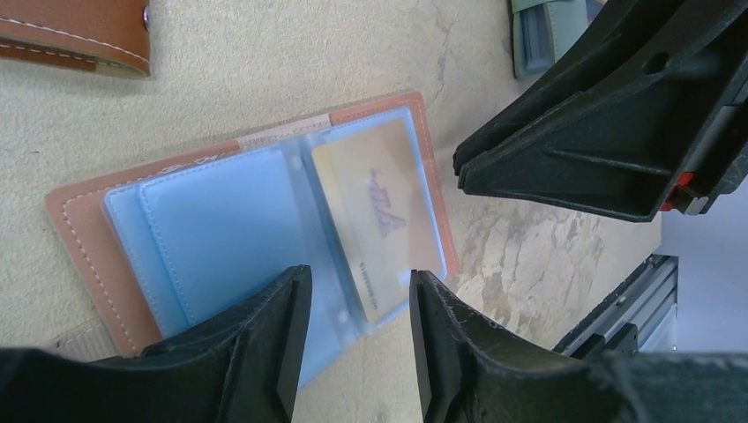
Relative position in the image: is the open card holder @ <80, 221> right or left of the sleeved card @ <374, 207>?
left
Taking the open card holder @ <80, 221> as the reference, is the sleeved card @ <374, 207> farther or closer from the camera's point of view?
farther
